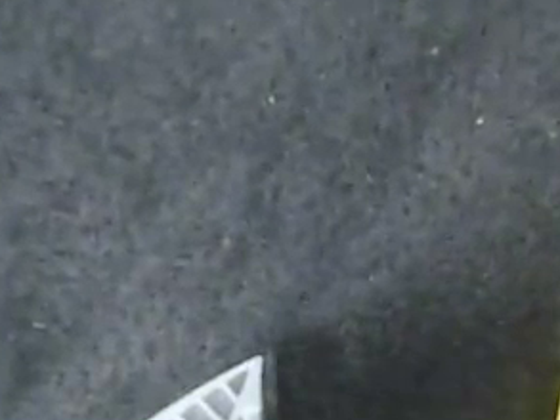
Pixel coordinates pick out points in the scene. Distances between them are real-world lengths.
The segment joining the point at <528, 77> and the point at <520, 279> has a length of 2.9 cm.
Along the camera's viewing axis, the point at <520, 279> is 12.3 cm out.
The scene depth at the point at <325, 252> is 12.3 cm.
In this image, the depth of the point at <559, 270> is roughly 12.2 cm.
